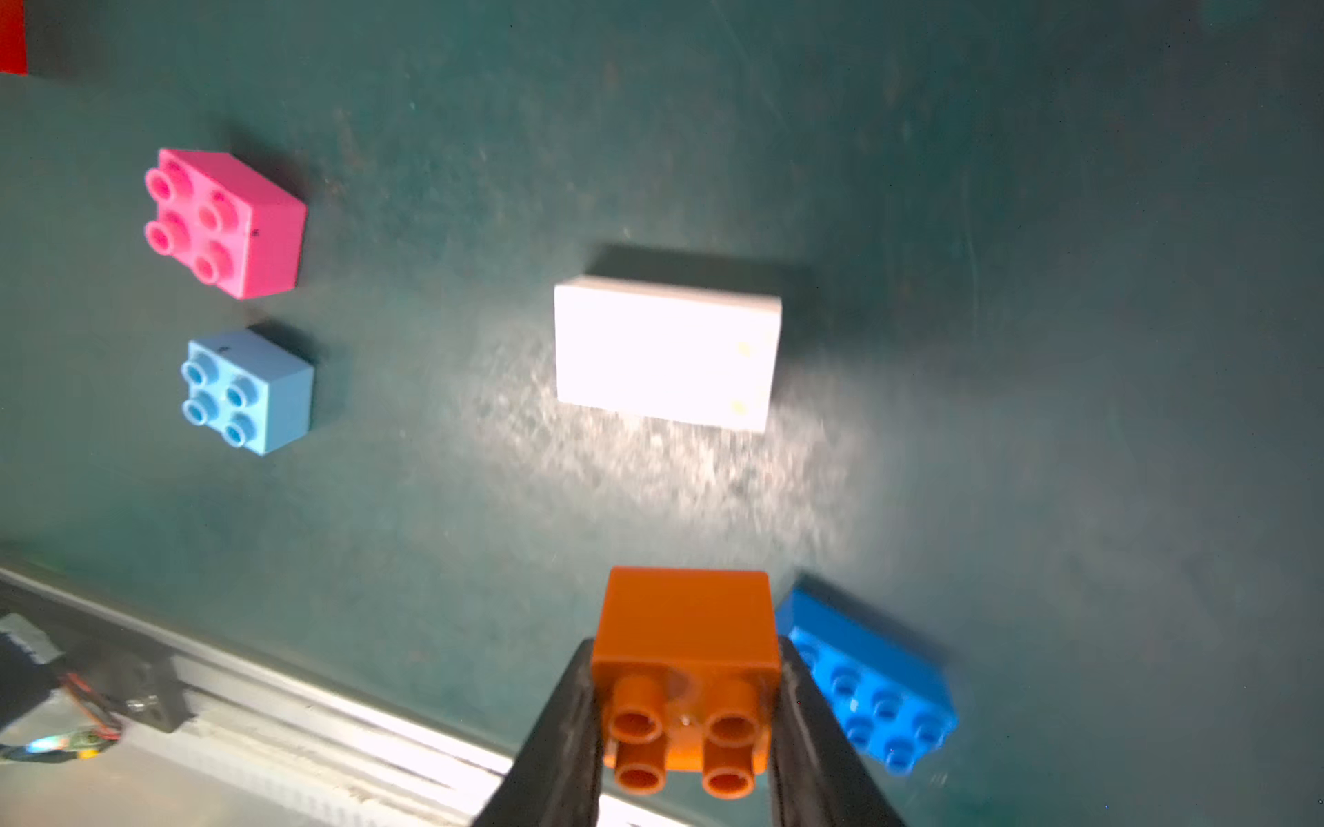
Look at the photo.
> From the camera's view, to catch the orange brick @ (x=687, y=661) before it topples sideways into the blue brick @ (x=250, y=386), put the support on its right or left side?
left
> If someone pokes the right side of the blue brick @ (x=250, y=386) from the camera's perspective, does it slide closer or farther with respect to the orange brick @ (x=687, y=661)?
farther
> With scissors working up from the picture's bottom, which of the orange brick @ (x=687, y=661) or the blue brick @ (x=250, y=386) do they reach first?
the orange brick
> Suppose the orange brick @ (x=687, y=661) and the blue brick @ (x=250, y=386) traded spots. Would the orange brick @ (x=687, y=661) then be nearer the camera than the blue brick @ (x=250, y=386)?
no
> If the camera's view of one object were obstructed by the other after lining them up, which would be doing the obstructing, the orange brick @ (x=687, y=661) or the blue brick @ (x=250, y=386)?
the orange brick
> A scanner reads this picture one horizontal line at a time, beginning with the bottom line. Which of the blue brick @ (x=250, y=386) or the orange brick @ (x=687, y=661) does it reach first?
the orange brick
